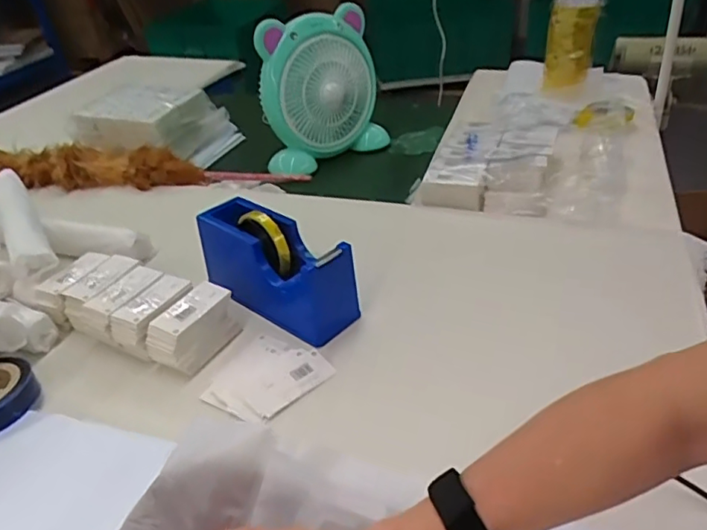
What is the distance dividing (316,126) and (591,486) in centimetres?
85.0

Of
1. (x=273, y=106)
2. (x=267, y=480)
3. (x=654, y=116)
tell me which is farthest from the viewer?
(x=654, y=116)

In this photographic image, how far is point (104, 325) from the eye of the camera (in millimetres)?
628

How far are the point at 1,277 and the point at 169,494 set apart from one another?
0.417 m

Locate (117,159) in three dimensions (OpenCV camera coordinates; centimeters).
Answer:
(-40.5, -18.1, 99.8)

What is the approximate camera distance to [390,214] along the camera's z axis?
2.910 feet

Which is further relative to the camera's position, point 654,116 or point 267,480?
point 654,116

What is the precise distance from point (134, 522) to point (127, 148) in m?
0.792

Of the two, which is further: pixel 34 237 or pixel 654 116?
pixel 654 116

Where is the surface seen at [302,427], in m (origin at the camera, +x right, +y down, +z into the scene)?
(-0.052, 0.167, 0.591)

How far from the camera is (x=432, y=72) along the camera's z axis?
2.253 meters

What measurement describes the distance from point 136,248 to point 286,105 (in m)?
0.379

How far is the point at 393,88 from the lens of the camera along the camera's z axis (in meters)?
2.581

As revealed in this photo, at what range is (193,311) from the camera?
0.618 metres

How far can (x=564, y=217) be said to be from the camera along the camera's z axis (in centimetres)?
82.4

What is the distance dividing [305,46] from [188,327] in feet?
1.770

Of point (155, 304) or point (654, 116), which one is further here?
point (654, 116)

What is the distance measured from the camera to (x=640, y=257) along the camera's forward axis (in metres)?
0.814

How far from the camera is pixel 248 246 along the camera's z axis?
662 mm

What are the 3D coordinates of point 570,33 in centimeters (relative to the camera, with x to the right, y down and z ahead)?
(37.4, -39.9, 98.3)

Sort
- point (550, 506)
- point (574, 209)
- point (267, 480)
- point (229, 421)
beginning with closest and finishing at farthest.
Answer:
point (550, 506) < point (267, 480) < point (229, 421) < point (574, 209)

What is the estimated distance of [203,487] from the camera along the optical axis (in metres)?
0.420

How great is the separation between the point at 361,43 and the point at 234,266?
0.543m
